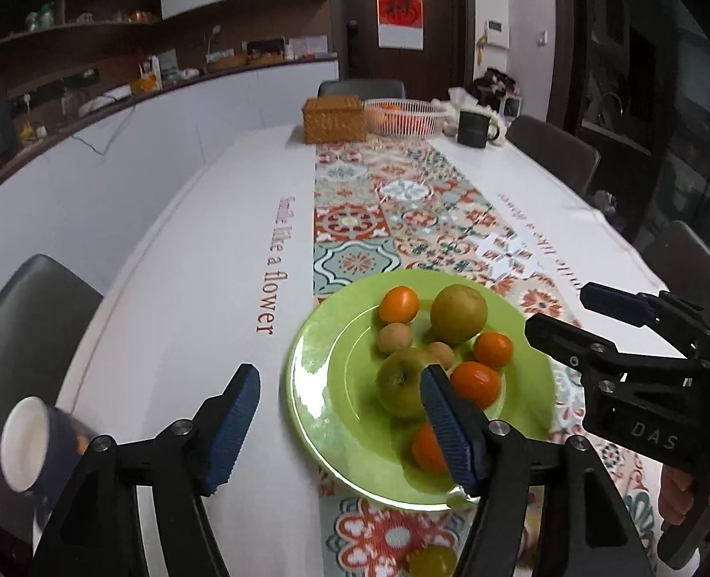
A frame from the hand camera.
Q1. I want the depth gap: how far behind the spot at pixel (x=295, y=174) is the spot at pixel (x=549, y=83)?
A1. 646 mm

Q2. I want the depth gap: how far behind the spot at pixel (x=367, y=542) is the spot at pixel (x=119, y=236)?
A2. 692 mm

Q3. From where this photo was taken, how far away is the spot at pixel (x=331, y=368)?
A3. 225 mm

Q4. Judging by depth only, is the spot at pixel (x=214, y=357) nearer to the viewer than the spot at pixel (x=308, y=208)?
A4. yes

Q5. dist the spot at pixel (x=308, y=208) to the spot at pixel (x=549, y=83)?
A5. 1826 mm

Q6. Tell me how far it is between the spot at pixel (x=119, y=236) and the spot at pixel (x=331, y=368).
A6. 1067 mm

